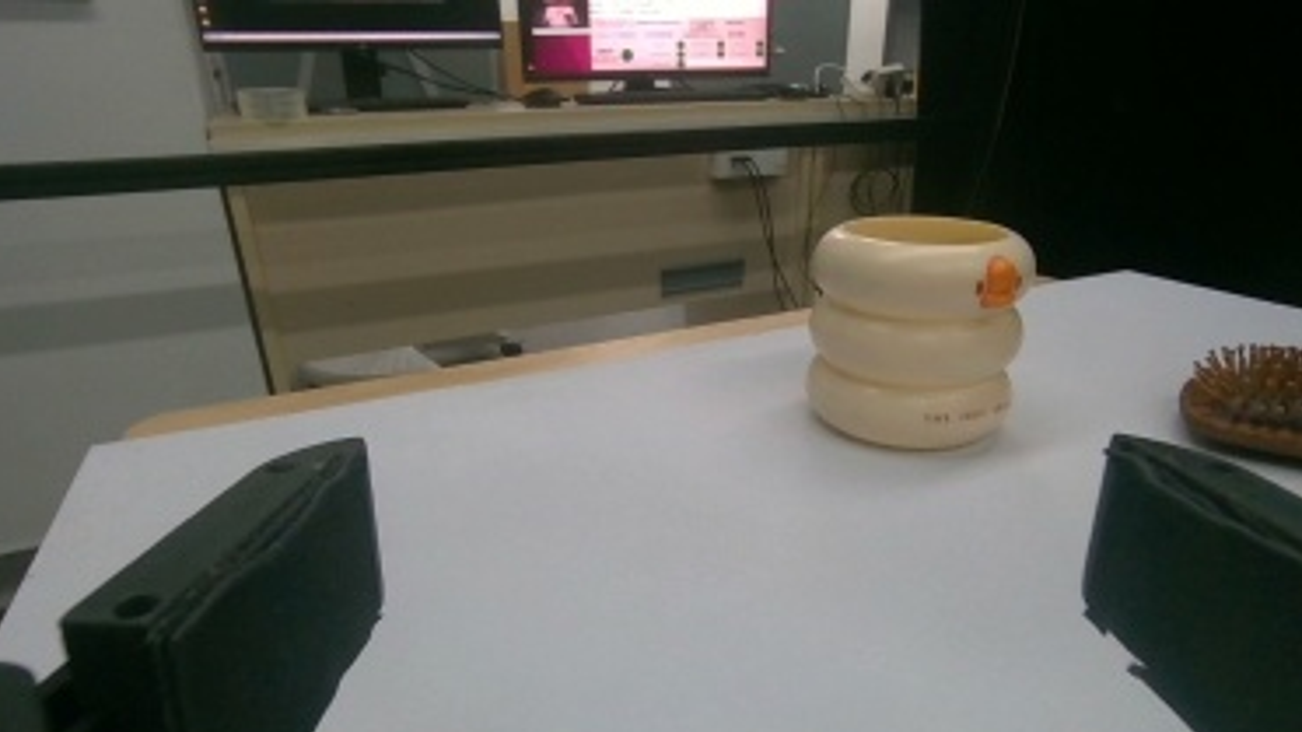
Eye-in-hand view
will need to grip the cup, how wide is it
Measure in meters. Answer: About 0.10 m
At what distance from the camera does the cup appear? Measure in meters. Answer: About 0.35 m
What's the distance to the hairbrush from the camera position? Measure in meters. Answer: About 0.36 m
